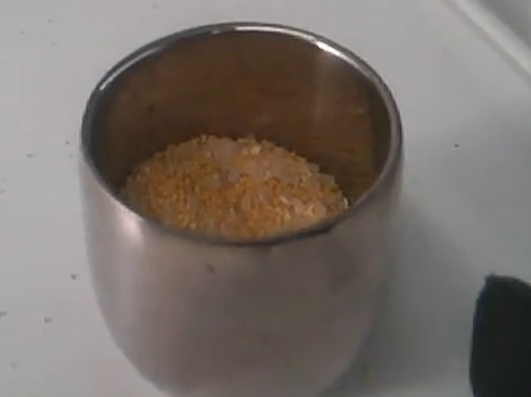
Measured along the approach axis, the fingertips are short of the small steel cup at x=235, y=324 by 2.7 centimeters.
